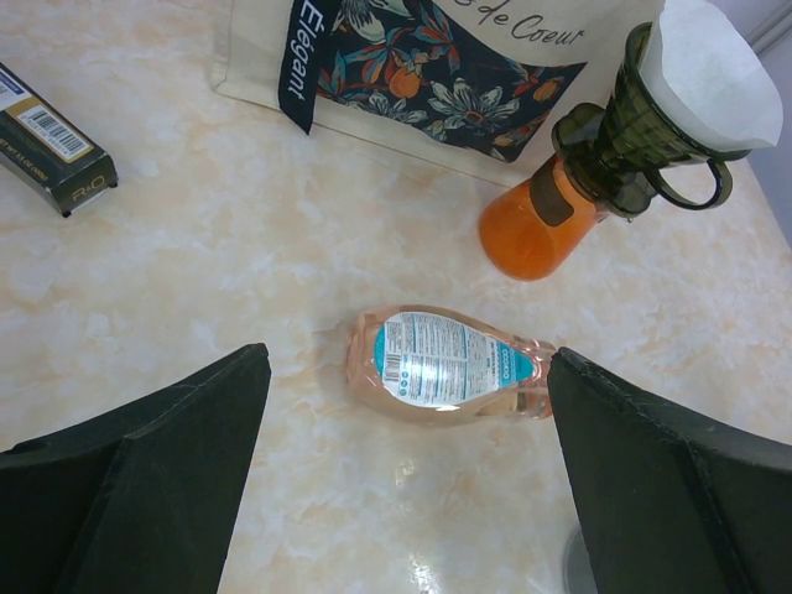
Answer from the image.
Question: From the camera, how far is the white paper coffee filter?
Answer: 268 mm

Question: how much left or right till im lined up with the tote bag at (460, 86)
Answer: right: 43 mm

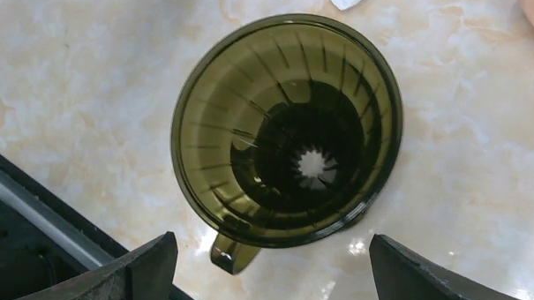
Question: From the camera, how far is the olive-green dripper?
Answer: 220 mm

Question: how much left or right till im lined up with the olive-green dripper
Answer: right: 6 mm

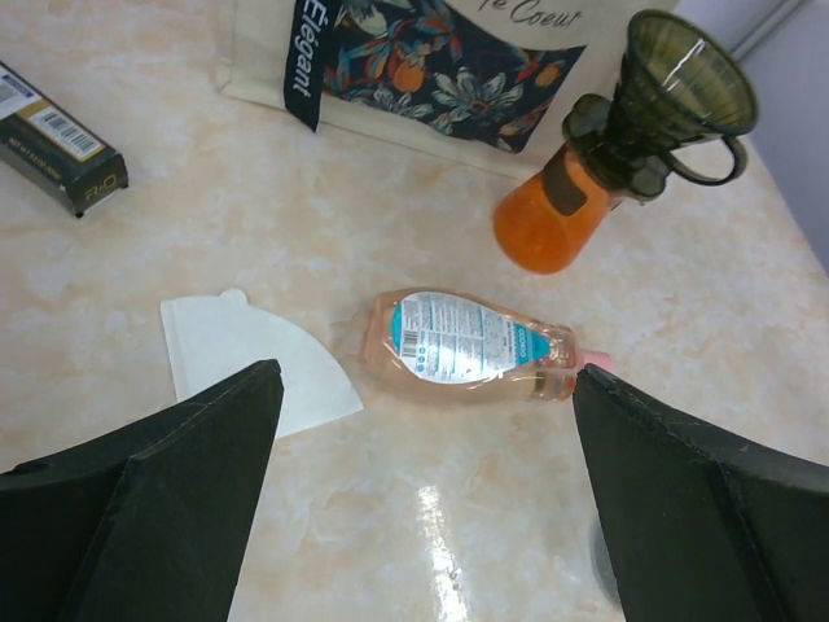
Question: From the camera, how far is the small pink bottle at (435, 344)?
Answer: 354 mm

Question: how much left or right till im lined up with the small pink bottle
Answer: right: 8 mm

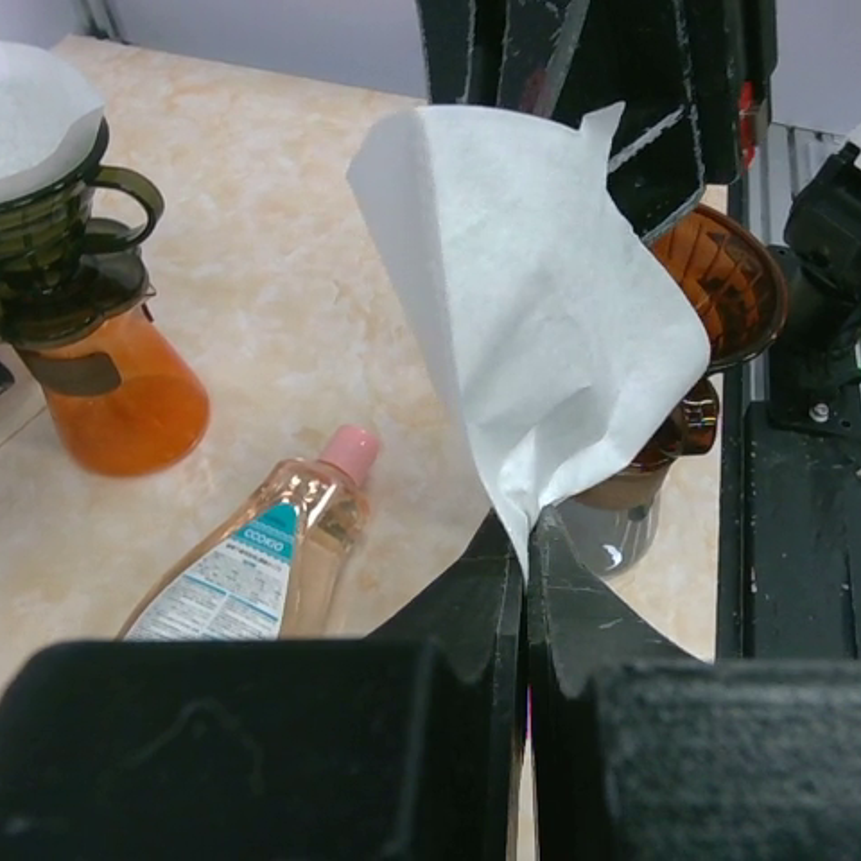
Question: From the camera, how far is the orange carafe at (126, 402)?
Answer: 400 mm

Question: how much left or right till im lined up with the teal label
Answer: left: 134 mm

